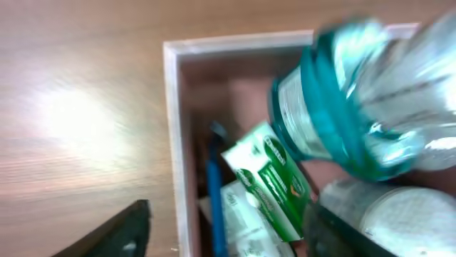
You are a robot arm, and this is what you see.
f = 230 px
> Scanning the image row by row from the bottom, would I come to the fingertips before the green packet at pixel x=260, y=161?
Yes.
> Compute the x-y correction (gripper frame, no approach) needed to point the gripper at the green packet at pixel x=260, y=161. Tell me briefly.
Shift 1.0 inches to the right and 1.2 inches down.
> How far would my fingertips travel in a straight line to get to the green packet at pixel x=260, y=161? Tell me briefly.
Approximately 3.6 inches.
